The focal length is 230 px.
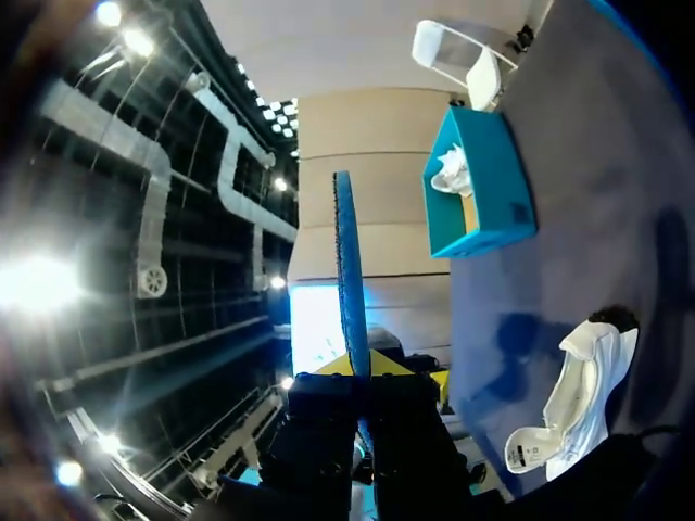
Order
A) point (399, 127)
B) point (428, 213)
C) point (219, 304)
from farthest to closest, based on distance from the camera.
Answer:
point (219, 304) → point (399, 127) → point (428, 213)

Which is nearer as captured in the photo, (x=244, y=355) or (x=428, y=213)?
(x=428, y=213)

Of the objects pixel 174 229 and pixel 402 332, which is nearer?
pixel 402 332

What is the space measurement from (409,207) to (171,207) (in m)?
4.04

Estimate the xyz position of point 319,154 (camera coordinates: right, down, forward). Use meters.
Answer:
(-0.485, -1.257, 2.307)

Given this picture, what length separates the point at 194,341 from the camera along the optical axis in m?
3.39

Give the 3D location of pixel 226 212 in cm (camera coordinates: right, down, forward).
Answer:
(-306.4, -123.1, 436.6)

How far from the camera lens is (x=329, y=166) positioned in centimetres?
233.2

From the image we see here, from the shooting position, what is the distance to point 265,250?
5.82 meters

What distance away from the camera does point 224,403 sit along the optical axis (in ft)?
12.18

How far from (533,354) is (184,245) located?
479.5cm

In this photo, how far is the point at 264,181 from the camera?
5.50 metres

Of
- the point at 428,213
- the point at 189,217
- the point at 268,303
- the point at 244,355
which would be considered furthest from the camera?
the point at 268,303

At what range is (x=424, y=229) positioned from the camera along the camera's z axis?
2.26 meters

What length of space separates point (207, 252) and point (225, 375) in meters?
2.69

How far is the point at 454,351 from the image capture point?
0.88 meters

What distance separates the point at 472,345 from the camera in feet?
2.26

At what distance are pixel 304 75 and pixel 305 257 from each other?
1616mm

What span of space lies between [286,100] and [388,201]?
1433 mm

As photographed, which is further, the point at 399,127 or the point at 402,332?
the point at 399,127

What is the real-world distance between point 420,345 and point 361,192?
1.68 m

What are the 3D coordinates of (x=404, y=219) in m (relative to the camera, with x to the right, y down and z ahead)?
(0.430, -0.493, 2.325)

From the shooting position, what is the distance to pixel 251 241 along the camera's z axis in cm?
520.2
